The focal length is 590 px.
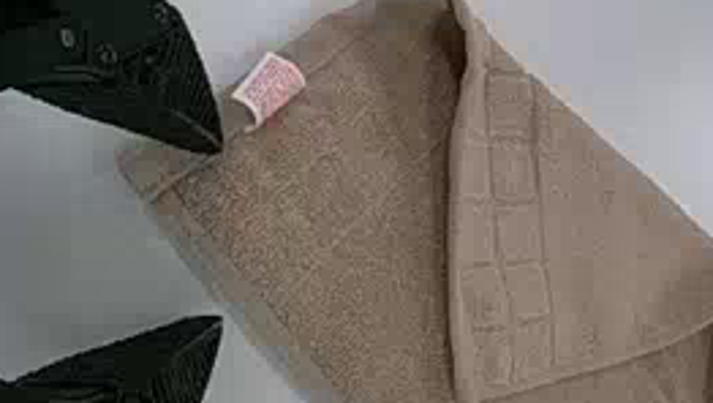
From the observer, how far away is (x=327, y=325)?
9.62 inches

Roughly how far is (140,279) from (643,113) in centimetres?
31.7

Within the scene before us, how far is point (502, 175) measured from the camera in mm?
288

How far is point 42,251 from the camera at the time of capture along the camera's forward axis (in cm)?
20.1

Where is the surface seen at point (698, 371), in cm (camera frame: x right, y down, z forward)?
(22.3, 11.1, 35.5)

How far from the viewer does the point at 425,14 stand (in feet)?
0.920

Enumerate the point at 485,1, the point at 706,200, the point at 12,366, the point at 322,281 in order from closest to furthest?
the point at 12,366
the point at 322,281
the point at 485,1
the point at 706,200

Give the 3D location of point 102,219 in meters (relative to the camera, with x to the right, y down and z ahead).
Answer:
(-0.085, 0.006, 0.211)

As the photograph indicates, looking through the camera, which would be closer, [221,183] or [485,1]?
[221,183]

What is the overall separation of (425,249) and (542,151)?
0.087 metres

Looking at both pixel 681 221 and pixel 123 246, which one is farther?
pixel 681 221

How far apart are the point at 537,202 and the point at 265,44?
15.4 centimetres

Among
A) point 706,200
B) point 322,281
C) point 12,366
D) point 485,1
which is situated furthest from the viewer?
point 706,200

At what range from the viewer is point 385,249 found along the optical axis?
260 millimetres

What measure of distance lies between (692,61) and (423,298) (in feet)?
0.973

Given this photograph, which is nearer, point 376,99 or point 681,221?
point 376,99

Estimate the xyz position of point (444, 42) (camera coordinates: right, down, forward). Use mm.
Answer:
(43, -77, 286)

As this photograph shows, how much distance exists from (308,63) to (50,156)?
10.2cm

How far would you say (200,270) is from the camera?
0.745 feet

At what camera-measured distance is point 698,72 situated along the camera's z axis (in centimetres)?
41.0

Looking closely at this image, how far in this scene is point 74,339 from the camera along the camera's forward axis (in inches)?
8.13

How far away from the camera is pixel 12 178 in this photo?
0.657ft

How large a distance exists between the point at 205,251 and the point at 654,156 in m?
0.295
